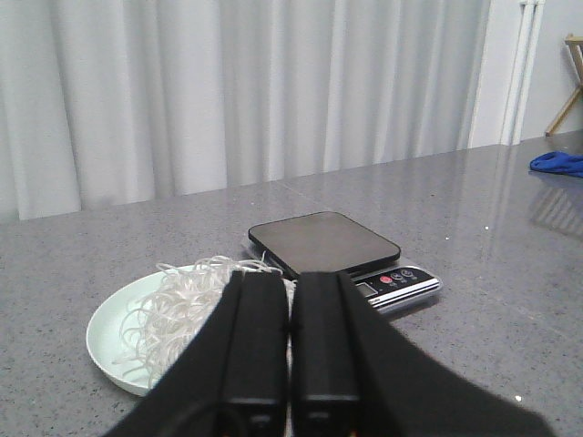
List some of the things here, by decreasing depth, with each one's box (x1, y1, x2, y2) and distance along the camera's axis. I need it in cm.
- wooden stick: [545, 86, 583, 137]; 127.1 cm
- blue cloth: [530, 151, 583, 178]; 94.5 cm
- white curtain: [0, 0, 489, 222]; 67.8 cm
- digital kitchen scale: [248, 211, 442, 313]; 51.8 cm
- white plate: [86, 271, 164, 396]; 37.8 cm
- white string pile: [114, 256, 281, 387]; 34.8 cm

